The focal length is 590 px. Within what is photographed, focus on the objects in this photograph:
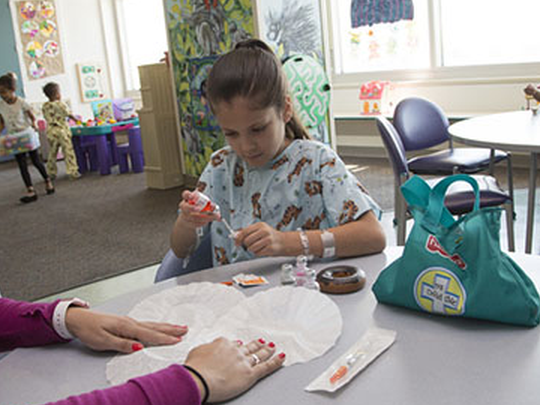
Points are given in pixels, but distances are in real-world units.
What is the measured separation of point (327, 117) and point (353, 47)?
244cm

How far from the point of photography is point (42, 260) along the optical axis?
405cm

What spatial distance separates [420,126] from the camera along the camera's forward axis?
3.83 metres

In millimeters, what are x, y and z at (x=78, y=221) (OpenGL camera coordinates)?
(-1636, -160, -5071)

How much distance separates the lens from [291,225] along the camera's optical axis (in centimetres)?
159

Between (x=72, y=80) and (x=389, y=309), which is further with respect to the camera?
(x=72, y=80)

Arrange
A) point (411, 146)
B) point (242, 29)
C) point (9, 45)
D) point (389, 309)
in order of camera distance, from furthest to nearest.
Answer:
point (9, 45)
point (242, 29)
point (411, 146)
point (389, 309)

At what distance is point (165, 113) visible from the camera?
20.1 feet

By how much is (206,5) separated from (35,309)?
4.39m

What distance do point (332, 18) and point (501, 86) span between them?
7.62ft

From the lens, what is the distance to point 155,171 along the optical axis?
6.14 metres

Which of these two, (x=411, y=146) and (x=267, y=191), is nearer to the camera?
(x=267, y=191)

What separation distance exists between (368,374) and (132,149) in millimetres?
6864

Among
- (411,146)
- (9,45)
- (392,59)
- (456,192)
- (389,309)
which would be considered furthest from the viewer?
(9,45)

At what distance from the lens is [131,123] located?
7402mm

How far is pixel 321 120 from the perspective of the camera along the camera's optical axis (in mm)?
4514

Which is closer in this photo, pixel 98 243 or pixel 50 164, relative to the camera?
pixel 98 243

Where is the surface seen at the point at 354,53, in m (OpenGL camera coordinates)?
(0.98, 1.73, -6.87)

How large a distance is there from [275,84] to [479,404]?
3.09ft

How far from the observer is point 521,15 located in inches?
216

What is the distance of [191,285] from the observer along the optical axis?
3.94 ft

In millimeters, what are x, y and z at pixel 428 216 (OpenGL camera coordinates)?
(265, -24, -990)

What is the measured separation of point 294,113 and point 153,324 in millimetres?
828
